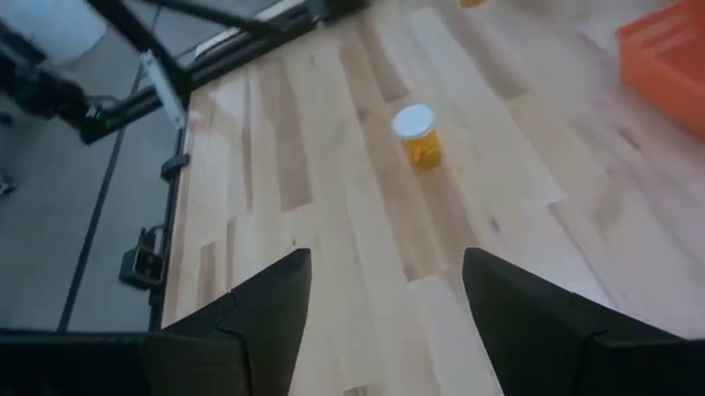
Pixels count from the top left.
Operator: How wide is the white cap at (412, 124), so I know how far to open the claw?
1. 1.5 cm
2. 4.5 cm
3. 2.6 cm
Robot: 2.
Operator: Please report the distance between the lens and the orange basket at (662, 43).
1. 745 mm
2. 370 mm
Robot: 2.
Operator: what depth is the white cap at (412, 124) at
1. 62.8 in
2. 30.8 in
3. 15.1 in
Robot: 3.
